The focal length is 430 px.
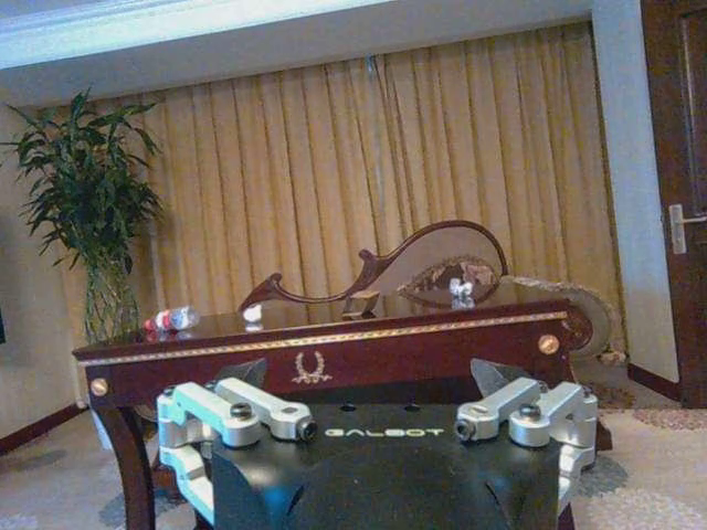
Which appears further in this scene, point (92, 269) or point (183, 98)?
point (183, 98)

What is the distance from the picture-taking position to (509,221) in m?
3.057

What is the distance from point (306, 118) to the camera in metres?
3.129

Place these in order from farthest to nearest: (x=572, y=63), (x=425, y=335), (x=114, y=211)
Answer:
(x=572, y=63)
(x=114, y=211)
(x=425, y=335)

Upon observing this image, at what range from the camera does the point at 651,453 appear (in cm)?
175.7

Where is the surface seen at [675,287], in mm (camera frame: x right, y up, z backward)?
(1602, -96, -2107)

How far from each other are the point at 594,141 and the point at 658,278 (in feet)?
3.956

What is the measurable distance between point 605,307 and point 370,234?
5.646ft

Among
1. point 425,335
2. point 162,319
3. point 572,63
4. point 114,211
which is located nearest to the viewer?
point 425,335

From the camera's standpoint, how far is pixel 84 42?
2442 millimetres

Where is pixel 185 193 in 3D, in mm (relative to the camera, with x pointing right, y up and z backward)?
(-1229, 557, -3219)

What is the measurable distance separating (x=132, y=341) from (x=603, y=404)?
2234mm

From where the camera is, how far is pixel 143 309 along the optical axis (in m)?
3.272

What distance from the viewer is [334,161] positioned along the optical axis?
3122 mm

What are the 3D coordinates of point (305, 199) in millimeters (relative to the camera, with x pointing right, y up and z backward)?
(-320, 502, -3150)

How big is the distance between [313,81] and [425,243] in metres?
1.512

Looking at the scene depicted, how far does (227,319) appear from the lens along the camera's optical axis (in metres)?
1.261

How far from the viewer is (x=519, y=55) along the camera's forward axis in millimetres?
3013

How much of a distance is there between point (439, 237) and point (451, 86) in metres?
1.241

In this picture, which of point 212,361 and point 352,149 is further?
point 352,149

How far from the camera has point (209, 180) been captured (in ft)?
10.501

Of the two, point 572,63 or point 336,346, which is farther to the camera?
point 572,63

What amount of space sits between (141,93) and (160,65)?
0.613 m
